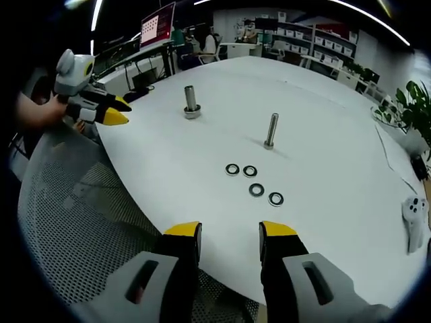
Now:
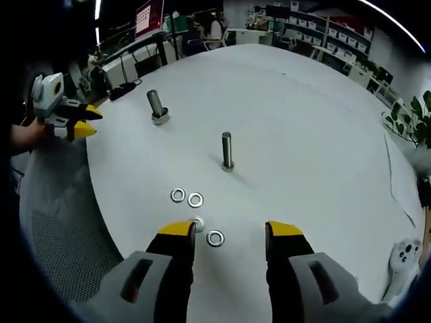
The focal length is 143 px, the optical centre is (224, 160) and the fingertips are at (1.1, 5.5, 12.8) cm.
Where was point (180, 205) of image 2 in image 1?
[237, 177]
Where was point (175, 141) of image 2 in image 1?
[214, 130]
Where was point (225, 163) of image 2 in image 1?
[267, 142]
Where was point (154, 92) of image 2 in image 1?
[191, 87]
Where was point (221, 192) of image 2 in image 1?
[269, 164]
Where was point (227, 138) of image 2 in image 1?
[276, 118]
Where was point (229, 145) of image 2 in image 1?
[275, 124]
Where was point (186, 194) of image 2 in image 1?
[240, 168]
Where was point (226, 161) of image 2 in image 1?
[269, 139]
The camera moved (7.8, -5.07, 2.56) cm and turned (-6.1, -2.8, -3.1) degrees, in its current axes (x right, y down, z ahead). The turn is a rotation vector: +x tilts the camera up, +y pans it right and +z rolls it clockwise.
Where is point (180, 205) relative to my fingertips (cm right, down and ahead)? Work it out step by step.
Match in image 1: (237, 177)
Lens distortion: small
With the camera's turn undone = (237, 177) rotated by (6.1, 2.8, 3.1) degrees = (243, 163)
Shift in x = 243 − 180 = 63 px
Pixels from centre = 243 − 224 = 19 px
Depth = (focal length × move right − pixels from centre × move ahead) ÷ shift = (143 × 7.8 − 19 × 2.56) ÷ 63 = (1115.4 − 48.64) ÷ 63 = 1066.76 ÷ 63 = 16.9 cm
Right of the camera ≈ -5.6 cm
Down from the camera ≈ 5.8 cm
Offset = (right, down, depth) − fingertips = (-5.6, 5.8, 16.9) − (1.1, 5.5, 12.8) = (-6.7, 0.3, 4.1) cm
Between the fingers? no
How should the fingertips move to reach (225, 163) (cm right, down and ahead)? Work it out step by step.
Match in image 1: (267, 142)
Lens distortion: small
With the camera's turn undone = (267, 142) rotated by (6.1, 2.8, 3.1) degrees = (277, 128)
Shift in x = 277 − 225 = 52 px
Pixels from centre = 277 − 224 = 53 px
Depth = (focal length × move right − pixels from centre × move ahead) ÷ shift = (143 × 7.8 − 53 × 2.56) ÷ 52 = (1115.4 − 135.68) ÷ 52 = 979.72 ÷ 52 = 18.8 cm
Right of the camera = (x − centre x) × depth ÷ focal length = (225 − 224) × 18.8 ÷ 143 = 0.1 cm
Down from the camera = (y − centre y) × depth ÷ focal length = (163 − 160) × 18.8 ÷ 143 = 0.4 cm
Offset = (right, down, depth) − fingertips = (0.1, 0.4, 18.8) − (1.1, 5.5, 12.8) = (-1.0, -5.1, 6.0) cm
Between the fingers? no
